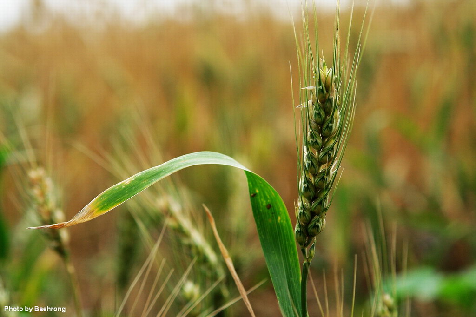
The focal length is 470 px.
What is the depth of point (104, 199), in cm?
24.6
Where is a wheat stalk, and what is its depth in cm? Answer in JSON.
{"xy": [322, 135], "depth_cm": 23.3}
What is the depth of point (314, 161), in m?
0.234
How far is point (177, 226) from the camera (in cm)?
33.9
